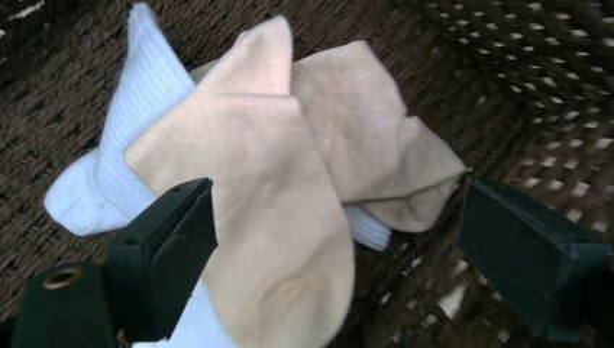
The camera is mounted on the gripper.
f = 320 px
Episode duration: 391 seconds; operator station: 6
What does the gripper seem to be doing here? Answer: It seems to be about to pick up a sock from the pile, or to have just let one go.
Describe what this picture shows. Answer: Several beige and pale bluish-white socks lie in a pile on a dark brown woven surface, with two dark gripper fingers reaching in from the sides.
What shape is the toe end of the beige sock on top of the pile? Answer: The toe end is rounded.
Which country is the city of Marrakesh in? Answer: Morocco
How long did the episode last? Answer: The episode lasted 391 seconds.
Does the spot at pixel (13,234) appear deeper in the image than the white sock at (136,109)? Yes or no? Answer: yes
